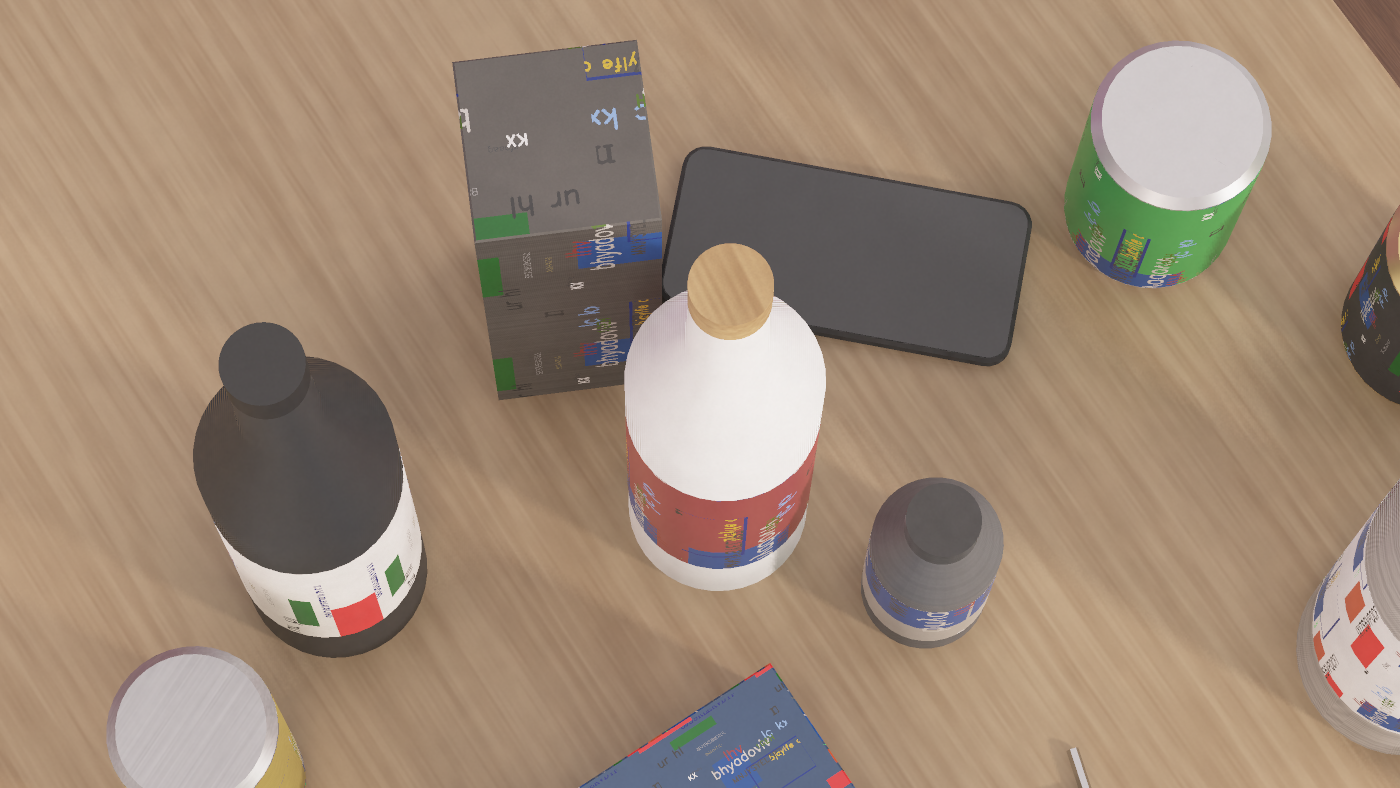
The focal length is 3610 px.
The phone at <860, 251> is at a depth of 1.56m.
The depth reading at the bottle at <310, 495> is 1.31m.
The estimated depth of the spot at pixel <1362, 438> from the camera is 1.55m.
